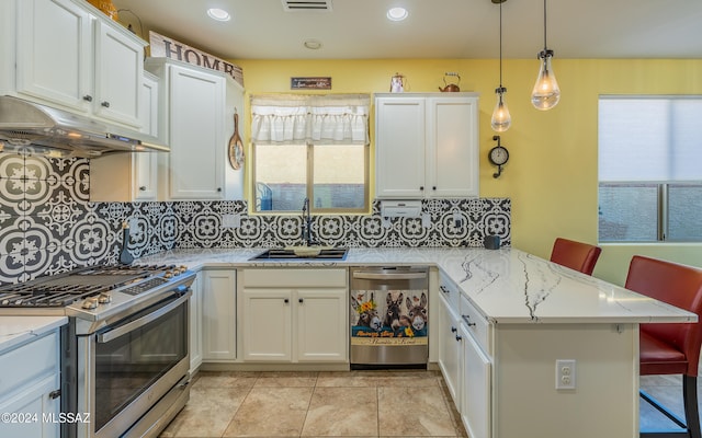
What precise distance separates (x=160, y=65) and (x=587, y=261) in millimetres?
3471

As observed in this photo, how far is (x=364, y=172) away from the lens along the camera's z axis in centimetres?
331

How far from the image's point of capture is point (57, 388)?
1388mm

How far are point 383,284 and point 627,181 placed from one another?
267 cm

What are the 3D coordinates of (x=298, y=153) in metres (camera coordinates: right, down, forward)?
(-0.52, -0.65, 3.31)

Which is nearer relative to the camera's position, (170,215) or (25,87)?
(25,87)

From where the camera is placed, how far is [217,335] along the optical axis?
263 centimetres

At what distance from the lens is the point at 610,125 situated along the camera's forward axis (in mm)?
3244

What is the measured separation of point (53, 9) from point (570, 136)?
388cm

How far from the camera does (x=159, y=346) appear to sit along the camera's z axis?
1.94 meters

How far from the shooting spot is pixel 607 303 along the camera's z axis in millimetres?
1521

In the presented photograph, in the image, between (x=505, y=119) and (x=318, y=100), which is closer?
(x=505, y=119)

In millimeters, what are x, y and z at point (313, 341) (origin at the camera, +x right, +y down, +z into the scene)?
(-297, 959, 2625)

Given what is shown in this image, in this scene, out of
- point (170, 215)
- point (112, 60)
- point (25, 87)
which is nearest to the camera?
point (25, 87)

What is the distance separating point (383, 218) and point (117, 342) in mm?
2245

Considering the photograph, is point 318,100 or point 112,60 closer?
point 112,60

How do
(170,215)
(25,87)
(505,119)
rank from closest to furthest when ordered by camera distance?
(25,87) → (505,119) → (170,215)

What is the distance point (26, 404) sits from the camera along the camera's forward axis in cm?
124

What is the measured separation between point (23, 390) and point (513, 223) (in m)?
3.49

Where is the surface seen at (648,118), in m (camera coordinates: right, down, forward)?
(2.87, -0.97, 3.23)

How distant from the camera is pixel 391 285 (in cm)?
259

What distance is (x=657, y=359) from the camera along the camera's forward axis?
5.57 ft

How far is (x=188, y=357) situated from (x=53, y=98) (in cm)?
167
